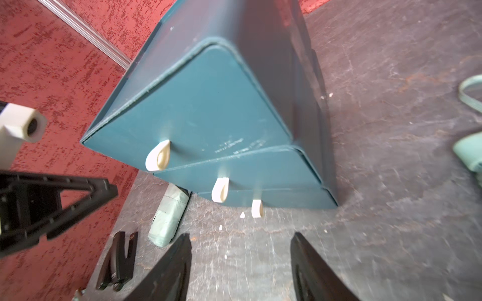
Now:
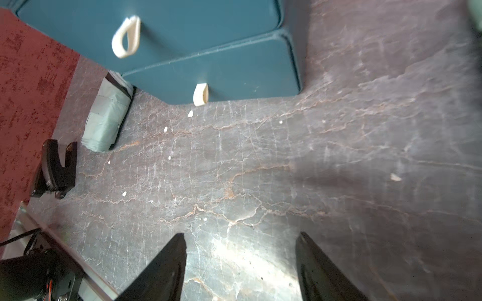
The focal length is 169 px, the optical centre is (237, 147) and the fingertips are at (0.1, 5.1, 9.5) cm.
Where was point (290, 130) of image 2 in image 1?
[335, 239]
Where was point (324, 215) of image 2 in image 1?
out of view
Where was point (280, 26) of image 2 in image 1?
[321, 185]
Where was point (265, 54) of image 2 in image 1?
[309, 191]
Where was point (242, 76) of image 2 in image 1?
[290, 199]
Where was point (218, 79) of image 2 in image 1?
[270, 197]
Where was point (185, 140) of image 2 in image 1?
[239, 240]
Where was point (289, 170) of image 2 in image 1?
[342, 280]
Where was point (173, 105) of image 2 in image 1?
[226, 206]
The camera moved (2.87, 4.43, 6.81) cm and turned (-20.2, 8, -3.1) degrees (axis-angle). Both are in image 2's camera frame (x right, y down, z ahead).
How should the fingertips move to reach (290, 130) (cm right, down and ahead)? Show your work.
Same point in image 1: (335, 239)
Lens distortion: small, but non-square pixels can throw off triangulation
Estimated depth: about 16.3 cm
Right of the camera = (x - centre x) * depth / focal length = (290 - 237) * 16.3 / 169 = 5.1 cm
Down from the camera = (y - centre y) * depth / focal length = (130 - 147) * 16.3 / 169 = -1.6 cm
From the fingertips = (right, down, depth) - fingertips = (5.1, -1.6, 16.3) - (0.1, 5.1, 9.5) = (5.0, -6.7, 6.8) cm
Is that point where the fingertips would close? no
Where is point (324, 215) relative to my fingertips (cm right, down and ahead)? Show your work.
Same point in image 1: out of view, so can't triangulate
Estimated depth: about 13.5 cm
Right of the camera: about 6.9 cm
Down from the camera: about 5.1 cm
From the fingertips = (right, down, depth) - fingertips = (6.9, 5.1, 13.5) - (0.1, 5.1, 9.5) = (6.8, 0.0, 4.0) cm
Is that point where the fingertips would close? no
